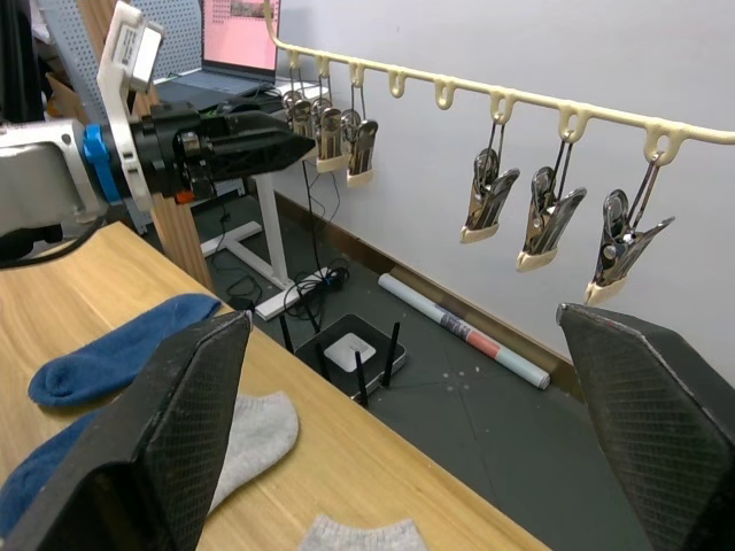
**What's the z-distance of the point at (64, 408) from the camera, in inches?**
Around 16.3 in.

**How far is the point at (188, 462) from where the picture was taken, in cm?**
Roughly 7.0 cm from the viewpoint.

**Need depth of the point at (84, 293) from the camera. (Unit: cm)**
I'd say 54.8 cm.

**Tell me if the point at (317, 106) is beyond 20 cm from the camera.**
Yes

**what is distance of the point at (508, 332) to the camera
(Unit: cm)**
That's 115.1 cm.

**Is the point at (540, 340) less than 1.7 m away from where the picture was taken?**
Yes

